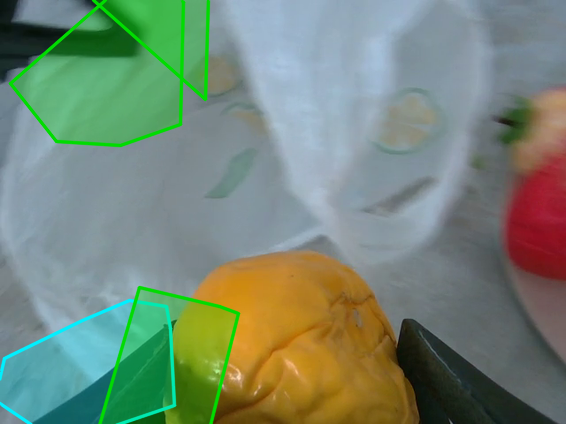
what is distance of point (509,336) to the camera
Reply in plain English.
The z-distance from the camera to point (509,336) is 18.9 cm.
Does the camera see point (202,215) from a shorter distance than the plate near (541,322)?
No.
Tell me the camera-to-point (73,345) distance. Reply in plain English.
Seen from the camera, point (73,345) lies at a depth of 29.4 cm.
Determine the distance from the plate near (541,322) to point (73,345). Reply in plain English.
The direct distance between the plate near (541,322) and point (73,345) works out to 34.2 cm.
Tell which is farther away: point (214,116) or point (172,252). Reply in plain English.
Of point (214,116) and point (172,252), the more remote from the camera is point (214,116).
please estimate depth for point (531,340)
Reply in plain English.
Point (531,340) appears at a camera distance of 18.5 cm.
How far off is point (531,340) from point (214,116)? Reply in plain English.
The actual distance between point (214,116) and point (531,340) is close to 31.1 cm.
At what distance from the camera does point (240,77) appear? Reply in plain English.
Point (240,77) sits 35.8 cm from the camera.
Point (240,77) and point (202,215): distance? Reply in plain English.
As the crow flies, point (240,77) to point (202,215) is 15.5 cm.
